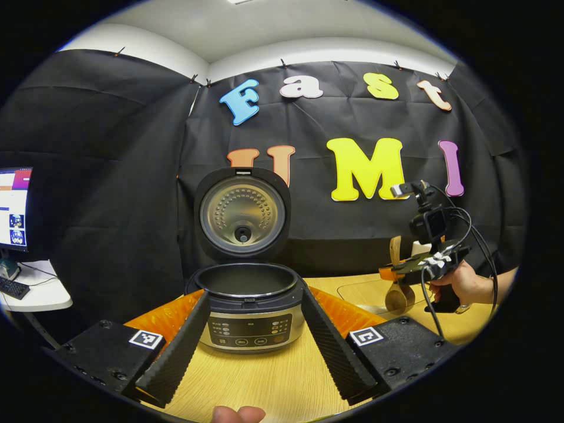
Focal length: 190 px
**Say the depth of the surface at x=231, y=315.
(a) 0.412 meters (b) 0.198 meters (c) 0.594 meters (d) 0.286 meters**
(b)

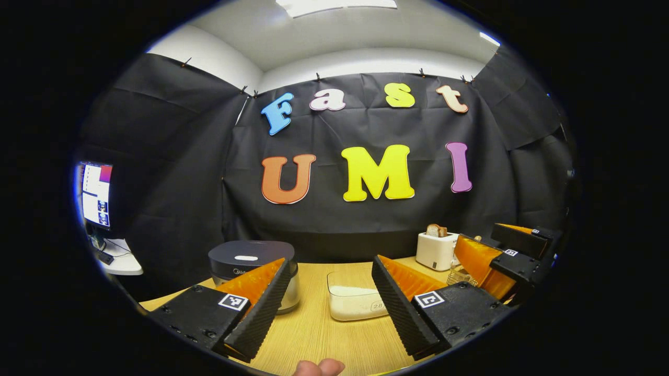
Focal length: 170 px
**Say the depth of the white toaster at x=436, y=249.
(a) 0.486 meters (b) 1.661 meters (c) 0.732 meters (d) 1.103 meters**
(a)

